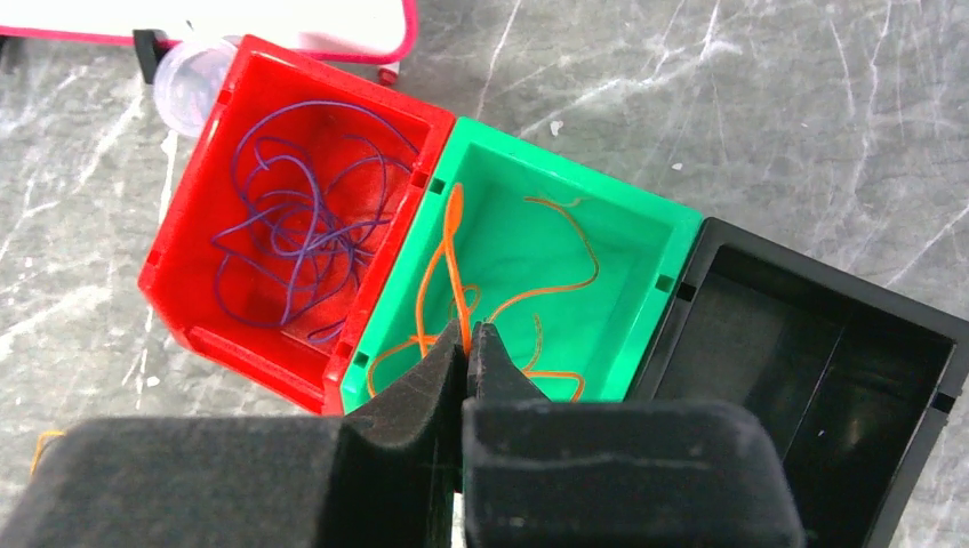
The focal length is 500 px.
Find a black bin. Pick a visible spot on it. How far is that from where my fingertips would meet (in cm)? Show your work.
Where the fingertips would meet: at (474, 334), depth ≈ 14.9 cm
Black bin: at (789, 339), depth ≈ 28.1 cm
Forward = object depth - fingertip depth = 28.1 - 14.9 = 13.2 cm
Right of the fingertips ≈ 17.4 cm
Down from the fingertips ≈ 2.0 cm
Total distance = √(forward² + right² + down²) = √(13.2² + 17.4² + 2.0²) = 21.9 cm
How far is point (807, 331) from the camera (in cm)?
28.0
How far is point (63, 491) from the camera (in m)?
0.030
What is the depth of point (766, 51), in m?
0.292
